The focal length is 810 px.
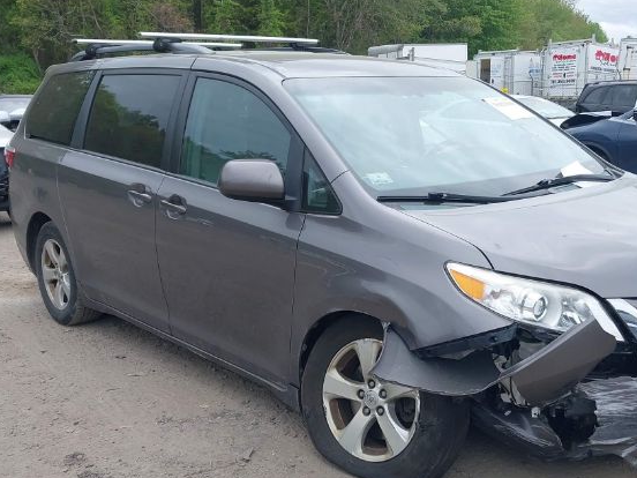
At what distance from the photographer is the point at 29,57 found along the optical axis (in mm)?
40837

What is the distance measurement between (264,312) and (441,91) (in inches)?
62.2

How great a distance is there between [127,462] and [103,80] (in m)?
2.61

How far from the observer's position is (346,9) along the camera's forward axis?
1754 inches

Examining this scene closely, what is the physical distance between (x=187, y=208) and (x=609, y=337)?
2374 millimetres

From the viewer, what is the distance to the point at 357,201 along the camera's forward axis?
3.52 metres

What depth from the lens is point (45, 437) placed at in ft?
13.7

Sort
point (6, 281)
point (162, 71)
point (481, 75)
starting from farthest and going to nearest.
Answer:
point (481, 75) → point (6, 281) → point (162, 71)

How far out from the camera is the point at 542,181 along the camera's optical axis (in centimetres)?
391

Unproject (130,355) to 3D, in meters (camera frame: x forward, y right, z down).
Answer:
(5.31, -1.20, 0.75)

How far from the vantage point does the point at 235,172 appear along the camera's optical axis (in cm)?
366

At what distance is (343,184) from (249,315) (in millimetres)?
851

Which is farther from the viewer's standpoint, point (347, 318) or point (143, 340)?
point (143, 340)

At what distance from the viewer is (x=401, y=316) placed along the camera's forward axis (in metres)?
3.17

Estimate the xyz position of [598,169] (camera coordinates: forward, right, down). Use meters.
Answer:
(4.36, 1.52, -0.38)

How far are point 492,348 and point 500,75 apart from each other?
33.9 m

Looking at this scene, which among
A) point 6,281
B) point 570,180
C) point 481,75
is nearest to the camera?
point 570,180

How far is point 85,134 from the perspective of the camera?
5435 mm

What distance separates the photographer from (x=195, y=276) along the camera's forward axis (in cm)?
431

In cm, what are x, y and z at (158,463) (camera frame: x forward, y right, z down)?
(383, -75, 105)

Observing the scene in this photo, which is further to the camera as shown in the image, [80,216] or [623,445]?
[80,216]

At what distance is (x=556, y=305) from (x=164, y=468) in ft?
6.44

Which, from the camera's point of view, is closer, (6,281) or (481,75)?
(6,281)
